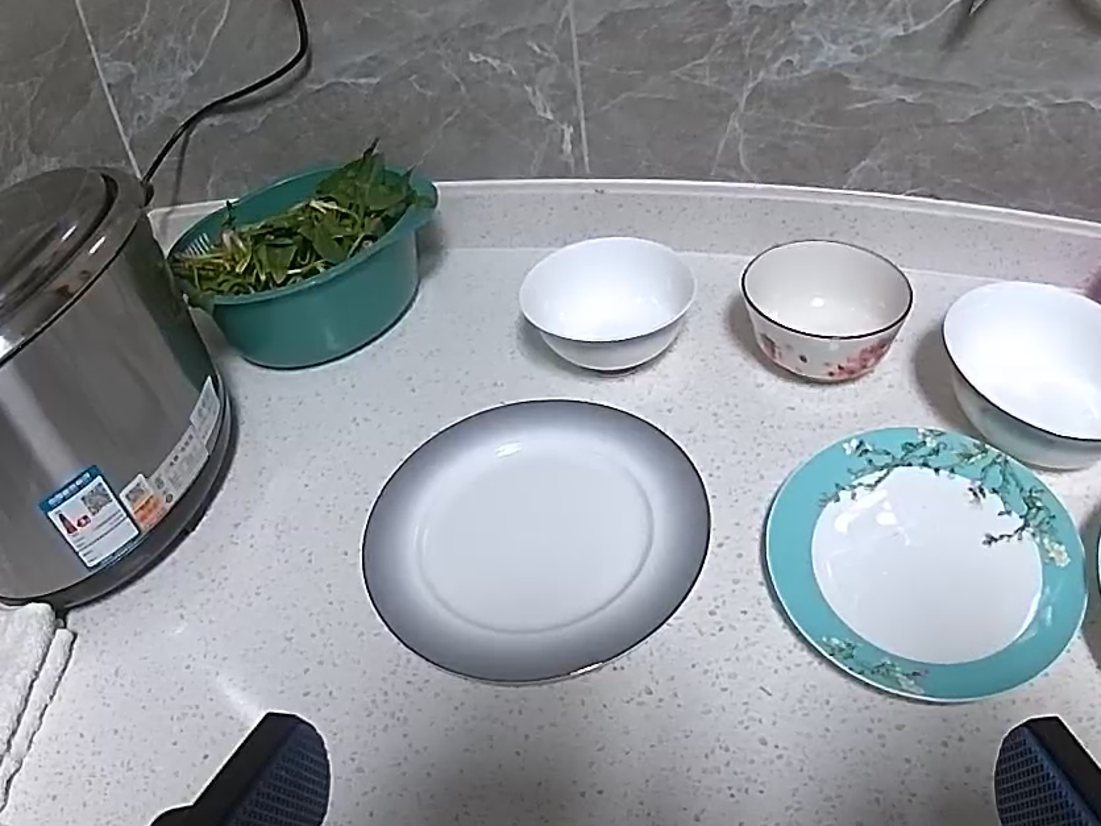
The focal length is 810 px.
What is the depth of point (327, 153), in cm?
59.5
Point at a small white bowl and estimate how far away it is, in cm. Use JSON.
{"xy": [607, 302], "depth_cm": 54.7}
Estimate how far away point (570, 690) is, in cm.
38.5
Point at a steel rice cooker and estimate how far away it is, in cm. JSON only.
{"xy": [28, 387], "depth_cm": 32.4}
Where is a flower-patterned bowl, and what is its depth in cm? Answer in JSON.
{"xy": [827, 308], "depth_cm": 53.5}
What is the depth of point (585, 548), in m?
0.436
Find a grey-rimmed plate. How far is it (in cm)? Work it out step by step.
Pixel: (537, 542)
Edges: (370, 600), (701, 479)
Apparent size = √((701 − 370)² + (600 − 479)²) = 352 px
Actual size ≈ 19.5 cm
Depth = focal length × actual size ÷ apparent size = 810 × 19.5 ÷ 352 = 44.9 cm
